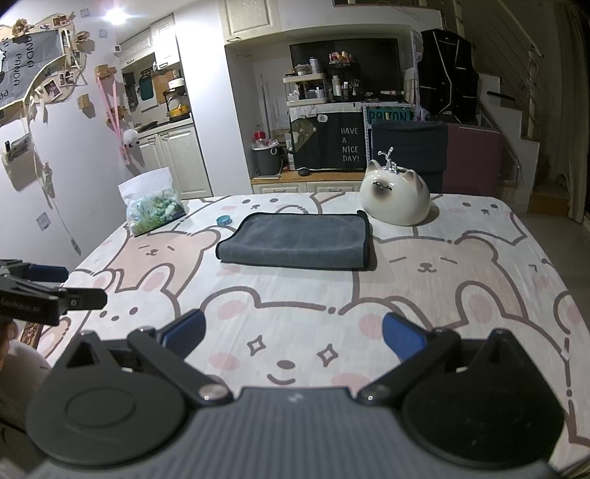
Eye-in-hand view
- From the camera, how far is the spot at pixel (x=342, y=40)? Tell me briefly.
- Around 183.4 cm.
- What's the camera depth reading for the spot at pixel (x=330, y=380)? Tell me briefly.
- It's 31.4 cm away.
- Estimate the distance between the camera and the spot at pixel (x=148, y=284). Tell me briefly.
- I'd say 52.1 cm.
- What's the z-distance of the spot at pixel (x=488, y=62) from the camera? Tell me briefly.
- About 131.1 cm from the camera.
- Is the spot at pixel (x=335, y=278) less than 100 cm from the camera?
- yes
- Compute the depth of the spot at pixel (x=467, y=324) in camera coordinates. Tell me briefly.
- Depth: 33.9 cm.
- Could you estimate how far the spot at pixel (x=216, y=53) is from the camera? Tell me briefly.
- I'd say 174.4 cm.
